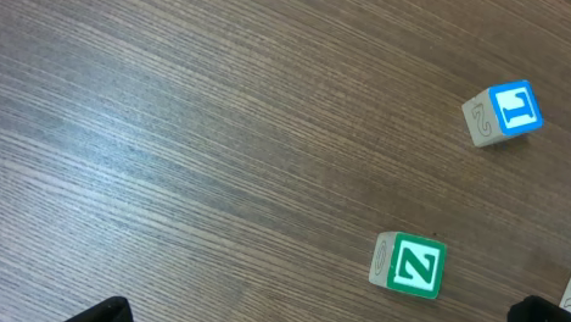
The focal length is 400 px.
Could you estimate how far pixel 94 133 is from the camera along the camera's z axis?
23.4 cm

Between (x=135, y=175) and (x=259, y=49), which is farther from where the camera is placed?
(x=259, y=49)

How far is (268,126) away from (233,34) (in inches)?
2.47

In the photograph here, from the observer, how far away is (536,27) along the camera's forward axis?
10.90 inches

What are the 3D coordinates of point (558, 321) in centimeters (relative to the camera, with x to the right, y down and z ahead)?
(5.6, 3.3, 7.4)

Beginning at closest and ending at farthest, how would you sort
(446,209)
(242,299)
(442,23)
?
(242,299), (446,209), (442,23)

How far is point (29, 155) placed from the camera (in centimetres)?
22.9

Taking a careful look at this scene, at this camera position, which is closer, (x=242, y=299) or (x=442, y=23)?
(x=242, y=299)

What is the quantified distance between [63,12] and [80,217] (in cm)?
12.1

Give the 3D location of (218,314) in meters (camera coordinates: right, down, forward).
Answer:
(-0.036, 0.084, 0.218)

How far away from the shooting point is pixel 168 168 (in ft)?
0.765

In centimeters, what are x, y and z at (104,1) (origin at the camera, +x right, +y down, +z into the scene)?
(-10.7, -9.5, 25.3)

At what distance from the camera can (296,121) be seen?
24.6 centimetres

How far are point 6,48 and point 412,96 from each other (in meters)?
0.241

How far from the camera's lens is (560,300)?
0.234 metres

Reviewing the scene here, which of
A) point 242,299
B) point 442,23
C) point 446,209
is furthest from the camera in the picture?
point 442,23

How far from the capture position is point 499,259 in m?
0.237

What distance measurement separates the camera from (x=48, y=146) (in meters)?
0.231

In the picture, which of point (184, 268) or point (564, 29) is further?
point (564, 29)

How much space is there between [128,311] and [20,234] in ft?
0.517

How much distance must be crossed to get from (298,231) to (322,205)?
2.1cm

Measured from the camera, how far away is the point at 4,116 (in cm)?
23.3

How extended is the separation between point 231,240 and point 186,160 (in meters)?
0.053
